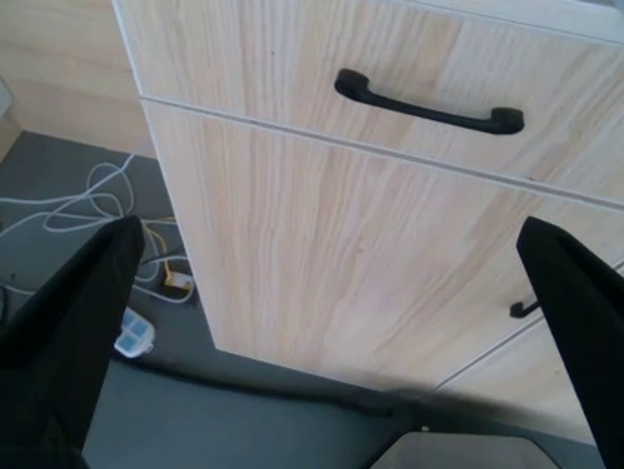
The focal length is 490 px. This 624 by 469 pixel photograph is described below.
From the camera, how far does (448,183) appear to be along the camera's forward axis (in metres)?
0.420

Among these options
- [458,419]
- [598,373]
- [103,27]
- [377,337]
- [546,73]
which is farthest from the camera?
[458,419]

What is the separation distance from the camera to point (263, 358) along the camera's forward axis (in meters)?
0.983

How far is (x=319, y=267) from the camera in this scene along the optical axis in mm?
599

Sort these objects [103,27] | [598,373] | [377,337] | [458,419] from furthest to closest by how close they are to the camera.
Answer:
[458,419], [103,27], [377,337], [598,373]

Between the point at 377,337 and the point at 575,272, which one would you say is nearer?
the point at 575,272

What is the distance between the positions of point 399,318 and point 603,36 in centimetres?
45.6

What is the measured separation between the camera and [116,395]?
0.987m

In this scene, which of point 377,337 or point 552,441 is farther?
point 552,441

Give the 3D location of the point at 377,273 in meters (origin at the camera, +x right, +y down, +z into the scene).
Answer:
(0.077, 0.046, 0.584)

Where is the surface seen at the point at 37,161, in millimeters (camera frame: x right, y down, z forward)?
(-672, -180, 1196)

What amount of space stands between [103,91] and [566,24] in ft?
3.237

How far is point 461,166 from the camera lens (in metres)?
0.401

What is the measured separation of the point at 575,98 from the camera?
0.325m

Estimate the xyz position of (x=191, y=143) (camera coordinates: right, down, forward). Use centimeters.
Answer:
(-10.8, -8.2, 44.4)

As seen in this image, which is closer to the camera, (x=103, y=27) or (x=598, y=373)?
(x=598, y=373)

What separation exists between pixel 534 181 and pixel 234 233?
319 mm

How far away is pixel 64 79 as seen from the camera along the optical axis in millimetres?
1046

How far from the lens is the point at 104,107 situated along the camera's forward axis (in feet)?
3.590

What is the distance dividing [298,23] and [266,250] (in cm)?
31.3

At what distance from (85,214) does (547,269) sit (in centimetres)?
117.8

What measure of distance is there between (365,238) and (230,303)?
1.050 feet

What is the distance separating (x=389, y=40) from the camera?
317 mm
